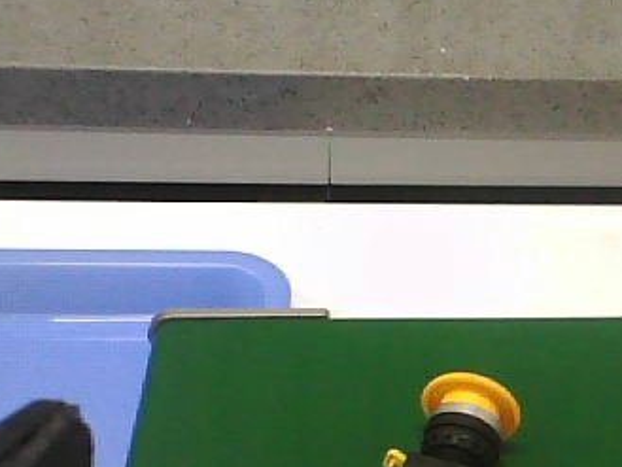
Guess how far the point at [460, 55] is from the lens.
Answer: Roughly 56.8cm.
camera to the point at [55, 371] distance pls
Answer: Roughly 49.2cm.
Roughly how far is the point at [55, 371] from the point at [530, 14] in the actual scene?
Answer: Roughly 37.3cm.
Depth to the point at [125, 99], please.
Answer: Roughly 56.8cm.
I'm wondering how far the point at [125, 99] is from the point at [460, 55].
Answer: Roughly 20.4cm.
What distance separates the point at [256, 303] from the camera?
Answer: Roughly 49.9cm.
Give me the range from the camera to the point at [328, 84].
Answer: Roughly 55.5cm.
